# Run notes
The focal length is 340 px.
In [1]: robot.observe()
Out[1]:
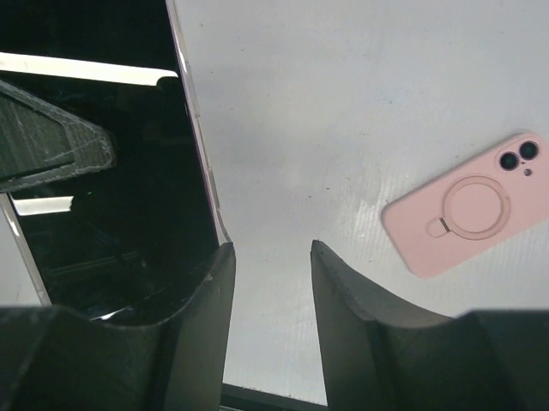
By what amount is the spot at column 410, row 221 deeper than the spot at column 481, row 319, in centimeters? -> 27.2 centimeters
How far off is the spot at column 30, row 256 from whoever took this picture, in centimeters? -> 11.7 centimeters
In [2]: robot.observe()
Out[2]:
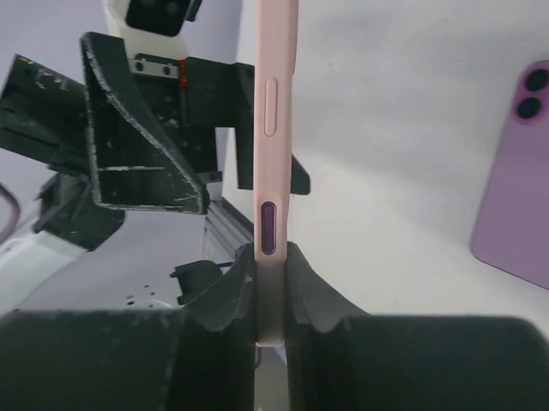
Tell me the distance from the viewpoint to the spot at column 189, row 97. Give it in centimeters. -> 24.4 centimeters
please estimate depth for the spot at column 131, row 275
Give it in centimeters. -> 78.2 centimeters
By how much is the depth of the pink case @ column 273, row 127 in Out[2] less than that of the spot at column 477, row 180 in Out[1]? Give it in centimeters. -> 18.3 centimeters
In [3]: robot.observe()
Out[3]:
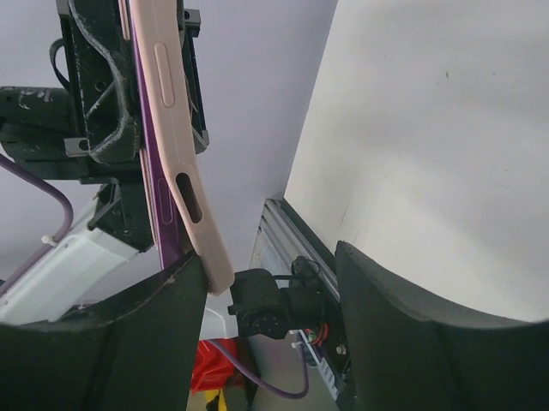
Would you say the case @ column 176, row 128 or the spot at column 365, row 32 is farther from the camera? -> The spot at column 365, row 32
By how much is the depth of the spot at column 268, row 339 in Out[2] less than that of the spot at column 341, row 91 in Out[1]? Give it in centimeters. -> 18.7 centimeters
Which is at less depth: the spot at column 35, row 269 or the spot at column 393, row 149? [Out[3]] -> The spot at column 35, row 269
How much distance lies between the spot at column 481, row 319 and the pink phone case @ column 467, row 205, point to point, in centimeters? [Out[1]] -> 29.7 centimeters
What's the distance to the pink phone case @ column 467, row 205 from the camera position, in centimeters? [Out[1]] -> 29.1 centimeters
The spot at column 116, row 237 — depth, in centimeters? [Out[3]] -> 30.0 centimeters
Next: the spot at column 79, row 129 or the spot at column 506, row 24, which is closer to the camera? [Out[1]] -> The spot at column 79, row 129
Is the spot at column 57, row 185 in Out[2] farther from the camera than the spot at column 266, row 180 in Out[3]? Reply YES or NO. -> NO
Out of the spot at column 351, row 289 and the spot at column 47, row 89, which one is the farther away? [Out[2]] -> The spot at column 351, row 289
